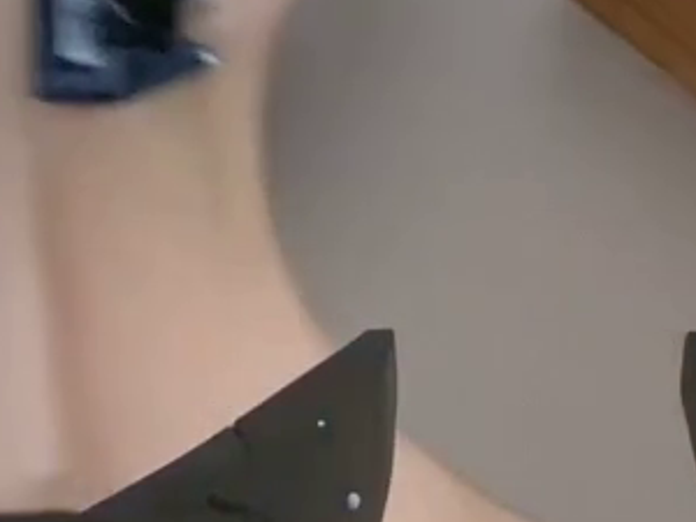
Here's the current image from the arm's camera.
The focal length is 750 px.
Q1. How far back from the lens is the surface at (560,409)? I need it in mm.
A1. The surface at (560,409) sits about 242 millimetres away.

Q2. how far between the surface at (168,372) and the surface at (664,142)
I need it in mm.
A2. That's roughly 199 millimetres.

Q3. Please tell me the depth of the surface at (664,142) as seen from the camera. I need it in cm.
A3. Roughly 27.3 centimetres.

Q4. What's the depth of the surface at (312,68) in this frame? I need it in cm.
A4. The surface at (312,68) sits about 31.5 centimetres away.

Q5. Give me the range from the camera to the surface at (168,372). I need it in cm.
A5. About 27.4 centimetres.

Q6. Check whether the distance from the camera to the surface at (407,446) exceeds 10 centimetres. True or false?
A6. True.

